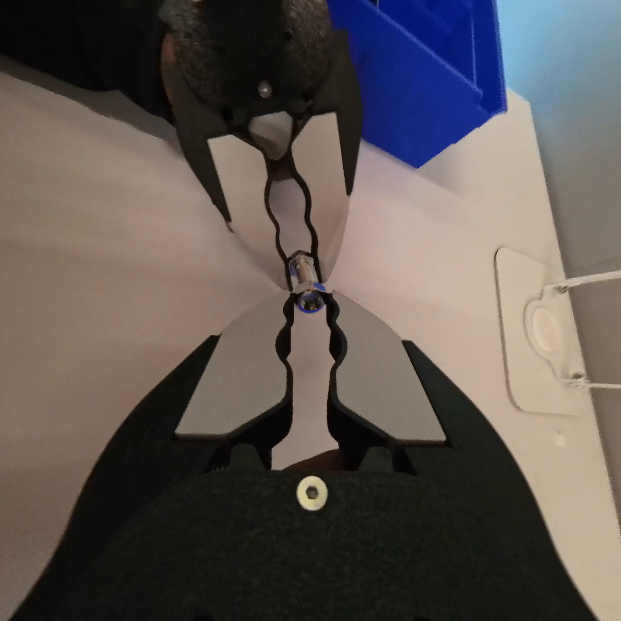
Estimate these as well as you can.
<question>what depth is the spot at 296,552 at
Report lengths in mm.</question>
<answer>41</answer>
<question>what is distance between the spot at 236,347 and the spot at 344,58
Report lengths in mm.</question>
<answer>145</answer>
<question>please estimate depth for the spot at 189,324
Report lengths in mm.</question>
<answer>191</answer>
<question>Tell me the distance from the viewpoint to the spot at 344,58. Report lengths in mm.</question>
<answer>126</answer>
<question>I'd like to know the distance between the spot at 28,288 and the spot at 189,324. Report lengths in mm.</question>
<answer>92</answer>
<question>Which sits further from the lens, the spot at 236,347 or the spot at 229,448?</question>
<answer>spot at 236,347</answer>
